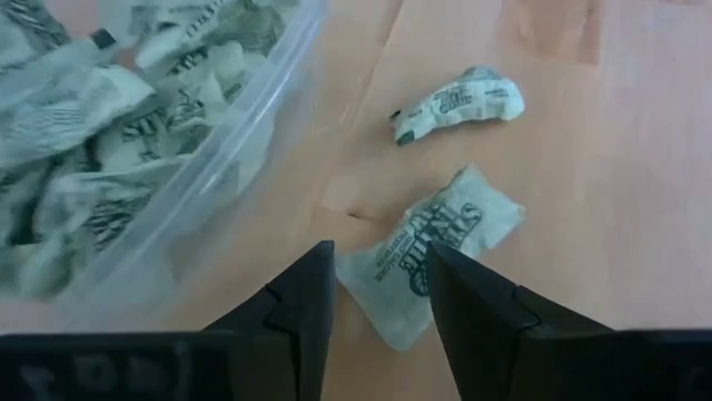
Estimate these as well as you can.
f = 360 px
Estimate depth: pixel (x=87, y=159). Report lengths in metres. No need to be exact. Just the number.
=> 0.10
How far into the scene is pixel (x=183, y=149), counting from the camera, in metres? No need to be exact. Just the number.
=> 0.10
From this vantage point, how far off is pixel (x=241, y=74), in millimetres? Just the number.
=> 105
